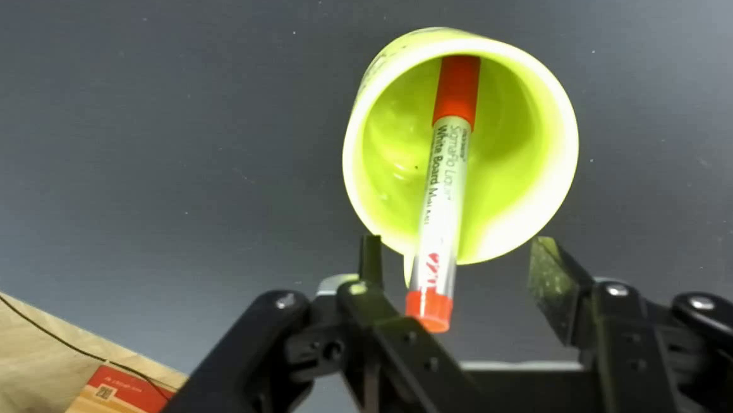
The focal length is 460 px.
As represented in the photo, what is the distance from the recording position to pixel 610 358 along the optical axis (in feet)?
0.29

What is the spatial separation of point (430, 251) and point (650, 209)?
0.597 ft

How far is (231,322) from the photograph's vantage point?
323 mm

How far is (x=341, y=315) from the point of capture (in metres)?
0.12

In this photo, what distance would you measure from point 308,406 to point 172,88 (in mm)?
249

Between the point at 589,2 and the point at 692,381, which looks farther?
the point at 589,2

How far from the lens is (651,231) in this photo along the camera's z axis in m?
0.28

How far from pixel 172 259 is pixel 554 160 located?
0.24 m

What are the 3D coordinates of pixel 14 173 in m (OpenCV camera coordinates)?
(-0.209, -0.019, 0.280)

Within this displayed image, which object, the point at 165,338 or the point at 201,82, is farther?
the point at 165,338

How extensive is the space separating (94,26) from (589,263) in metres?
0.32

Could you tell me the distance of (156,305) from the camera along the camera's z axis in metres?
0.32

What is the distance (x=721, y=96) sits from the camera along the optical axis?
0.25 metres

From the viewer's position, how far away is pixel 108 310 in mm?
322

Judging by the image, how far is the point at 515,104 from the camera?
21.7 cm

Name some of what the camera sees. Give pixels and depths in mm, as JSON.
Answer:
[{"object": "mug", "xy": [507, 152], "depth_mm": 220}, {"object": "marker", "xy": [443, 195], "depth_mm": 183}]

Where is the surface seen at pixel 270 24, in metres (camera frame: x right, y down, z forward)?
(-0.049, -0.094, 0.241)

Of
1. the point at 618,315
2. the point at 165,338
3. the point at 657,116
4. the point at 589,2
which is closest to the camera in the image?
the point at 618,315
